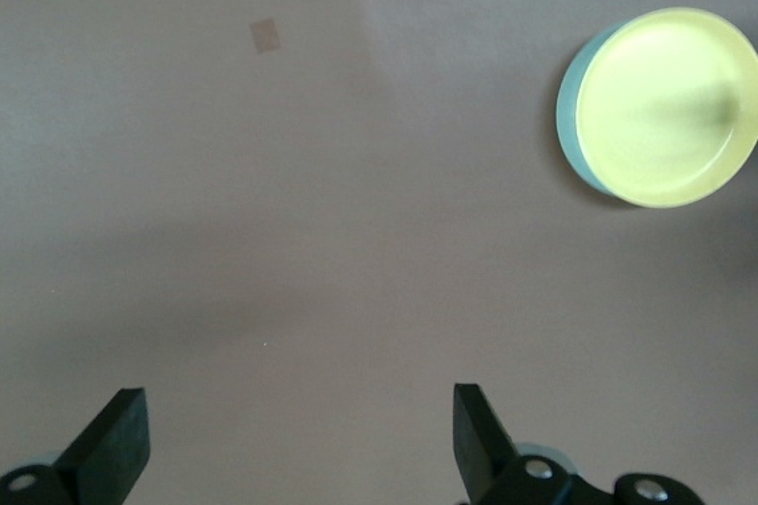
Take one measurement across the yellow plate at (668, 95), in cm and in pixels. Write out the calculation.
True size ≈ 18.7 cm
Edge pixels: (667, 9), (667, 205)
Size in pixels = 205 − 9 = 196 px
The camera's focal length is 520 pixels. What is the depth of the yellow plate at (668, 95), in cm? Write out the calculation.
Distance from the camera = focal length × true size / size in pixels = 520 × 18.7 / 196 = 49.6 cm
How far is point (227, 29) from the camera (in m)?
0.50
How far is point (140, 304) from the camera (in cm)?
53.8
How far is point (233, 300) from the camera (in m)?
0.54
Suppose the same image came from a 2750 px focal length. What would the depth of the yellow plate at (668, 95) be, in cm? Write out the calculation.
Distance from the camera = focal length × true size / size in pixels = 2750 × 18.7 / 196 = 262.4 cm
